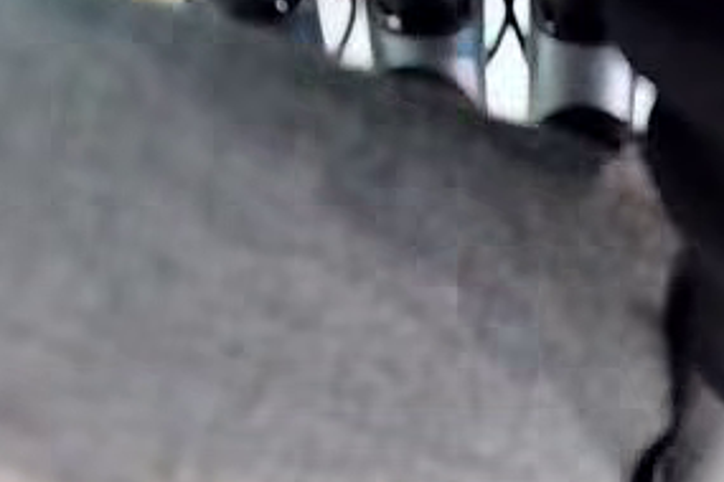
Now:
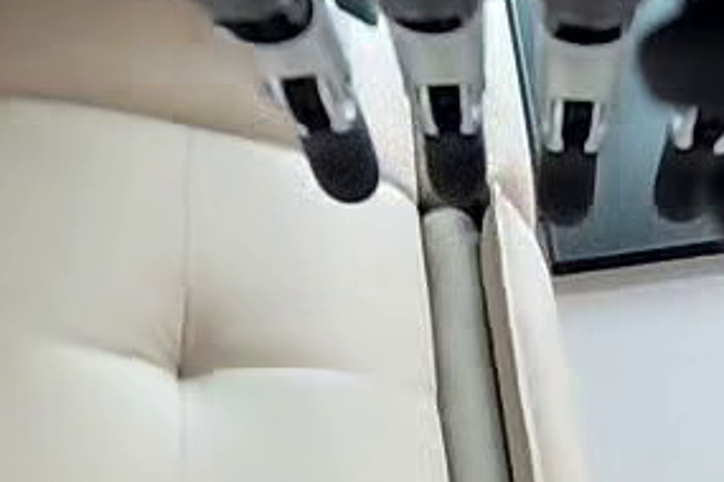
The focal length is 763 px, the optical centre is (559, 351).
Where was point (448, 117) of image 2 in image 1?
on the gripper
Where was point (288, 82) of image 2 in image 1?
on the gripper
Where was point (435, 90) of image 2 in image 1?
on the gripper
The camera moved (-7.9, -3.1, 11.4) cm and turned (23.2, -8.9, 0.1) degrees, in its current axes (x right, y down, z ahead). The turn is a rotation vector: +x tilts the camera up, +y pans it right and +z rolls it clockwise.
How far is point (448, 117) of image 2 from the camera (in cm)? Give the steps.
Same point in image 1: it moves with the camera, so can't triangulate
Depth ≈ 16.3 cm
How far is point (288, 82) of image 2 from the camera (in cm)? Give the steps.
Same point in image 1: it moves with the camera, so can't triangulate
Depth ≈ 12.5 cm
